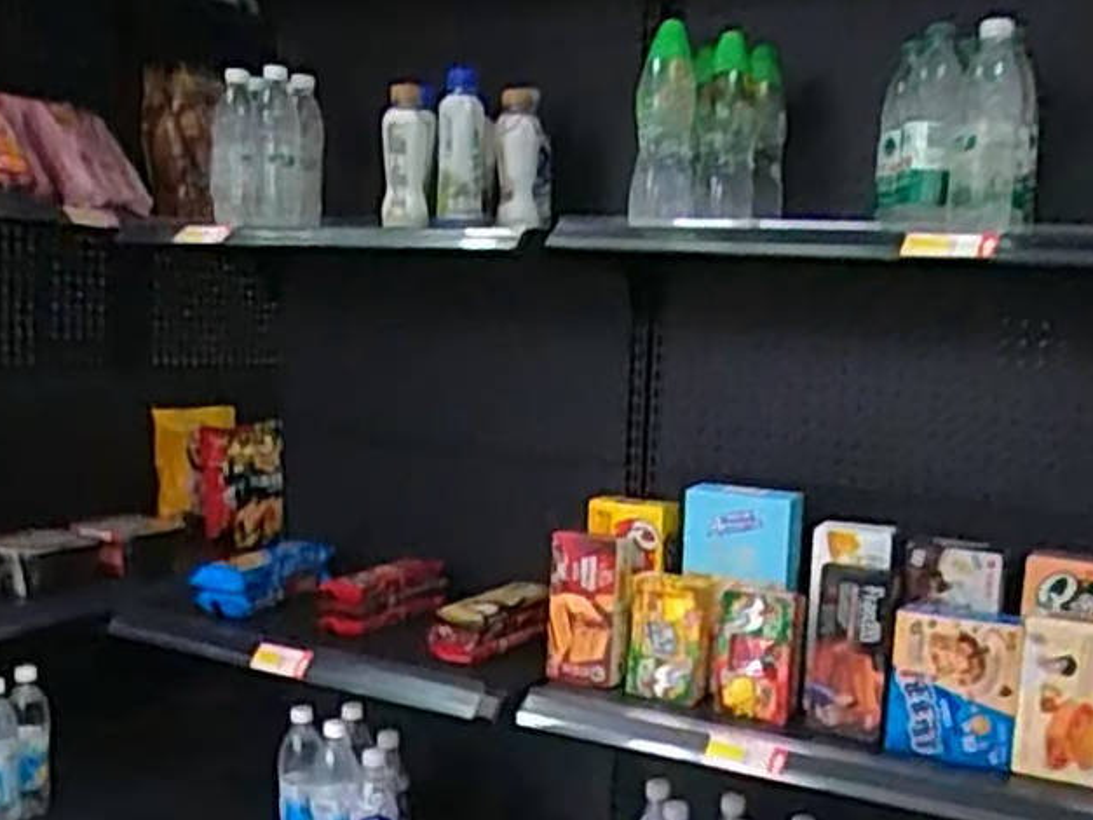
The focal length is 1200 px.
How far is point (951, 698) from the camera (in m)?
1.33
